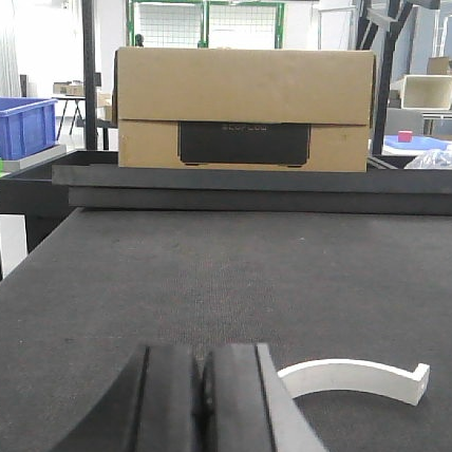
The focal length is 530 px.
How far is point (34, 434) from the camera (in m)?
0.366
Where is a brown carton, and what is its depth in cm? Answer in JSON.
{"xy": [272, 110], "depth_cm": 94.7}
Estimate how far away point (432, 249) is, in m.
0.773
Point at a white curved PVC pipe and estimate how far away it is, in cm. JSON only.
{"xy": [320, 375], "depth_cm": 41.4}
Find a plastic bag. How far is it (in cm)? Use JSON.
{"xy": [434, 158], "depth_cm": 171.2}
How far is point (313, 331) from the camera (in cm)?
51.8
